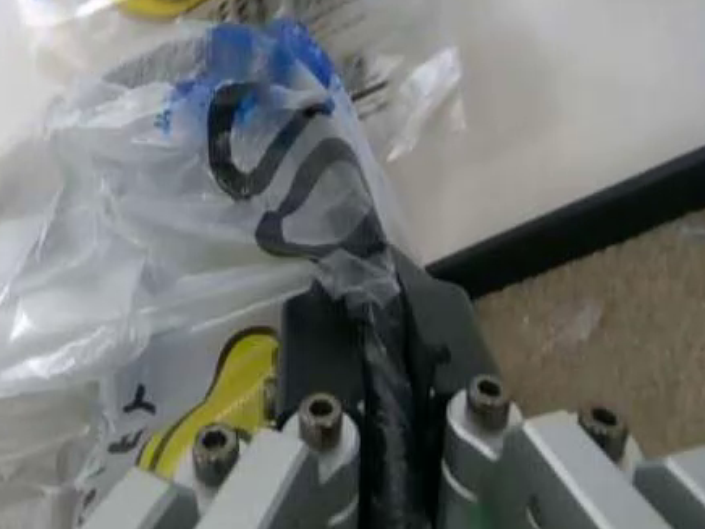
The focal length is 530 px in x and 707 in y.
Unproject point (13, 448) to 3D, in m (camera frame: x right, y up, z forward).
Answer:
(-0.109, -0.044, 0.157)

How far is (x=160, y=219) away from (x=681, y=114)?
18.34 inches

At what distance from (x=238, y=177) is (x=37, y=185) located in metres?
0.08

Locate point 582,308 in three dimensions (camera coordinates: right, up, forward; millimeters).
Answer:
(209, -30, 501)

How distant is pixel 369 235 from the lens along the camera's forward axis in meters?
0.12

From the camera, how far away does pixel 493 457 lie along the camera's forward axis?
0.286 ft

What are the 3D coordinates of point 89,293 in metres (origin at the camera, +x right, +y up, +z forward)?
(-0.076, -0.006, 0.145)

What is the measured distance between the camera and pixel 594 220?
0.51 meters

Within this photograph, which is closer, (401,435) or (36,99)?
(401,435)

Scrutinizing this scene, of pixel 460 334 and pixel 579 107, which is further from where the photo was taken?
pixel 579 107

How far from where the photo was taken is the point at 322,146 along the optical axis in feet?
0.40

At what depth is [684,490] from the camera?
7.4 centimetres

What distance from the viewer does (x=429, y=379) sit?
0.10 m

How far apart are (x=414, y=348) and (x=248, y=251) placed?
4.6cm

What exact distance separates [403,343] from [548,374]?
0.41m

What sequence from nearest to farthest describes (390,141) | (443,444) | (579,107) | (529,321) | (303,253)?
1. (443,444)
2. (303,253)
3. (390,141)
4. (579,107)
5. (529,321)

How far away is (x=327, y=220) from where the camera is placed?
119 mm

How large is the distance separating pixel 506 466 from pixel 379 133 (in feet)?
1.07

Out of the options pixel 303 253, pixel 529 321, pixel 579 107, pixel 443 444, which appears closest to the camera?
pixel 443 444

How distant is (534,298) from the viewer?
0.52 m

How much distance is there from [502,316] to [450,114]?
0.20m

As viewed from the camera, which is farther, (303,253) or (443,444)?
(303,253)

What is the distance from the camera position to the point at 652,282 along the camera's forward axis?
48.7cm
